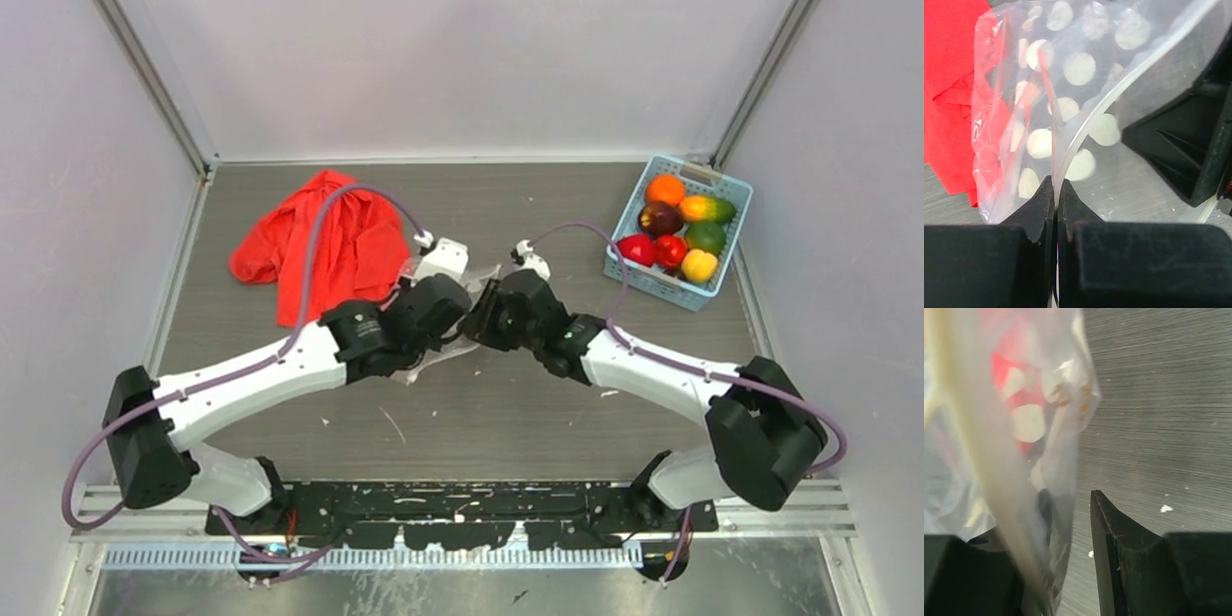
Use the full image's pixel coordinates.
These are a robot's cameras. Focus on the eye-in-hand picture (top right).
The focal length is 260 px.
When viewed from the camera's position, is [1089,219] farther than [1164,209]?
No

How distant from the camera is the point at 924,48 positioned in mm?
304

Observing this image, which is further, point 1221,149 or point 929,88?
point 929,88

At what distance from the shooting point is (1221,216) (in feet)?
1.017

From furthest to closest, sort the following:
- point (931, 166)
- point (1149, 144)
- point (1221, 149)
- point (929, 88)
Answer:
point (931, 166) > point (929, 88) > point (1149, 144) > point (1221, 149)

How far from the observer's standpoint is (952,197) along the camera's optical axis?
1.127 ft

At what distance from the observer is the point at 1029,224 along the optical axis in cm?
8.1

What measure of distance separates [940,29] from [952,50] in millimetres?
31

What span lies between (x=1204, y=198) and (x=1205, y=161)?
0.99 inches

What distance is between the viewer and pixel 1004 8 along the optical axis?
330mm

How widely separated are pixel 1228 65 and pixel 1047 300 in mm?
123

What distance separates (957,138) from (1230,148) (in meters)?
0.297

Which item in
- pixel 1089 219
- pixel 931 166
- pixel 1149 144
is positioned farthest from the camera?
pixel 931 166

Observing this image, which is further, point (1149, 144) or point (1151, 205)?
point (1151, 205)

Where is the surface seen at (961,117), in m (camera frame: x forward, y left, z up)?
(0.323, 0.148, 0.047)

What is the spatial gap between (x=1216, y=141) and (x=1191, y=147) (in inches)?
1.13

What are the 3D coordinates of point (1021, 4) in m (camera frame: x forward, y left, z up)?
(0.333, 0.073, 0.195)

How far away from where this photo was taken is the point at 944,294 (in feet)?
0.094

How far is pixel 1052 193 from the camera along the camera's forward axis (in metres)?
0.118

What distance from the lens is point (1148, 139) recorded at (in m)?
0.182

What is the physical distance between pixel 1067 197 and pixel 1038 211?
20mm

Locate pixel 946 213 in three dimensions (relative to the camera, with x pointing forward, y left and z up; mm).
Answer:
(344, 180, -81)

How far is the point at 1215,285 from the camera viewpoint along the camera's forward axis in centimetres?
3.2
